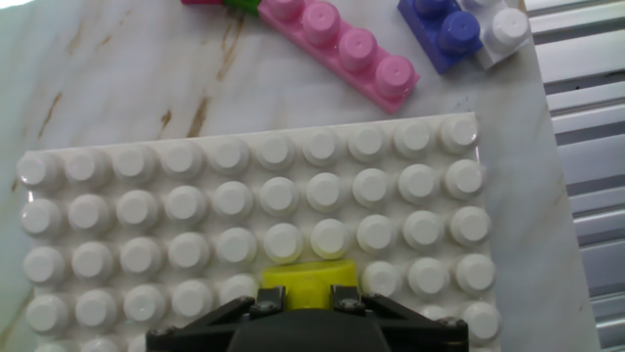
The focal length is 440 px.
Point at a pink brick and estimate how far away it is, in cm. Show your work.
Location: (378, 72)
Edge pixels: (324, 63), (351, 26)
Span in the image = sqrt((351 - 324)^2 + (63 - 26)^2) = 46 px
Physical span ≈ 3.4 cm
Distance = focal length * physical span / span in the image = 440 * 3.4 / 46 = 32.5 cm
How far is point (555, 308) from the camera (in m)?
0.332
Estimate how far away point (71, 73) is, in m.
0.338
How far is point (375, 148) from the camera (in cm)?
28.7
